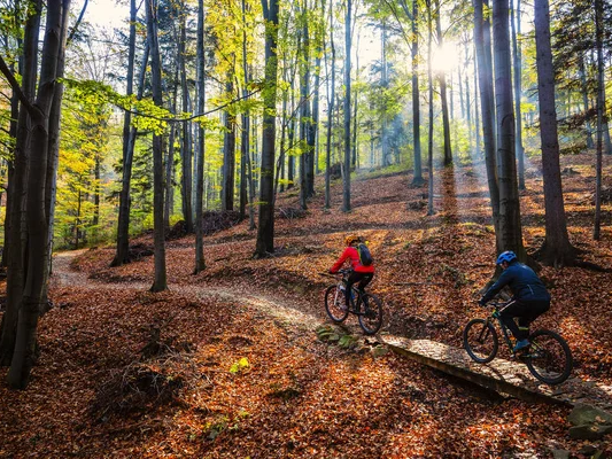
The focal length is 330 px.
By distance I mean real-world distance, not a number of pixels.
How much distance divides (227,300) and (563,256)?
9420 mm

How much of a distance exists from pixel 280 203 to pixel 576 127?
1905 cm

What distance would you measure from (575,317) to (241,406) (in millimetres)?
6783

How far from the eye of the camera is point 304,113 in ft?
95.1

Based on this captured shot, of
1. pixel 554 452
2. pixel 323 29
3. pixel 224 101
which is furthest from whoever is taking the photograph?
pixel 323 29

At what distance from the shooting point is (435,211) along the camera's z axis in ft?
53.1

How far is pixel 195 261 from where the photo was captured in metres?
15.0

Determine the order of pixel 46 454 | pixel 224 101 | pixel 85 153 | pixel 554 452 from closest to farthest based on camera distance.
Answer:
1. pixel 554 452
2. pixel 46 454
3. pixel 224 101
4. pixel 85 153

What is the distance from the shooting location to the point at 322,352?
6914 mm

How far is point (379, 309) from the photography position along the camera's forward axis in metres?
7.62

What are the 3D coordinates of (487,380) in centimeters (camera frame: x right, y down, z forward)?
(287, 238, 516)

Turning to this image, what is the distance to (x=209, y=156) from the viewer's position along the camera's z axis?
33041mm

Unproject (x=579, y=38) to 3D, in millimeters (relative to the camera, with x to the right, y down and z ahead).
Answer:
(8879, -6206, 10481)

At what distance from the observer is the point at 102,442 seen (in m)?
4.63

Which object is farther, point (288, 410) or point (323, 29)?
point (323, 29)

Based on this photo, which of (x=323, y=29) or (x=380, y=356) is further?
(x=323, y=29)

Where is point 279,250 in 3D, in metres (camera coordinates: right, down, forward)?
(-1.13, 0.93, 14.80)

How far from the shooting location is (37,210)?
5447 mm

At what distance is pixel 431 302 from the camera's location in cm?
858

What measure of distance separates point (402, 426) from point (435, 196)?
1630cm

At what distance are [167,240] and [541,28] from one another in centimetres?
2191

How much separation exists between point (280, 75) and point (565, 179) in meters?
18.0

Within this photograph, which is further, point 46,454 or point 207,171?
point 207,171
